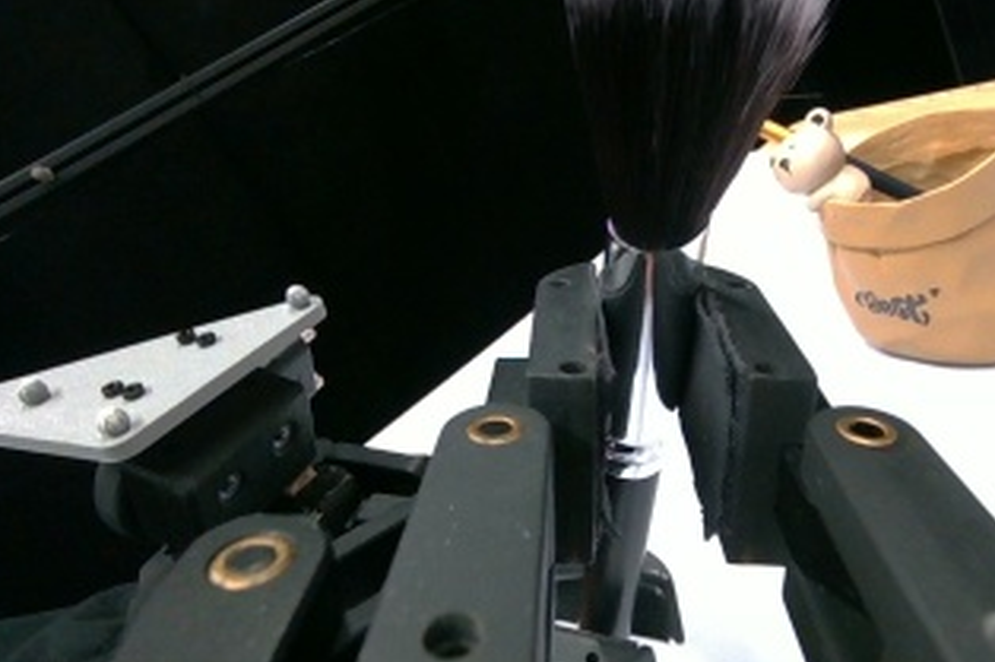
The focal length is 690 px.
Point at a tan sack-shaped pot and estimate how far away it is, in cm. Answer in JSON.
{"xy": [955, 258], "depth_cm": 23.3}
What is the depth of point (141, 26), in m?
0.809
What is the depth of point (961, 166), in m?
0.272
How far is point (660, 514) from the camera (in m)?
0.283
